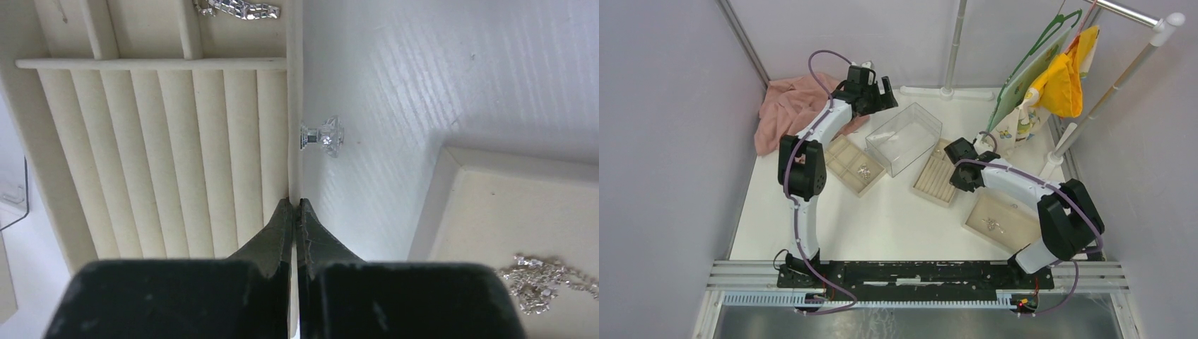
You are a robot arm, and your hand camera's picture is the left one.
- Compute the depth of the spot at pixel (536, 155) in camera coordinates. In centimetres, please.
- About 16.0 centimetres
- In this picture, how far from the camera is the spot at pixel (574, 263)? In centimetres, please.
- About 17.9 centimetres
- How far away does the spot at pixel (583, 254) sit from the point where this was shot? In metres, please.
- About 0.176 metres
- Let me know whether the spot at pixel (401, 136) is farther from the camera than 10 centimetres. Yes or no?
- Yes
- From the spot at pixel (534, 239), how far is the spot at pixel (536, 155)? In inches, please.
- About 2.1 inches
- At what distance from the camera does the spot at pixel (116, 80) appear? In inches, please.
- About 5.6 inches
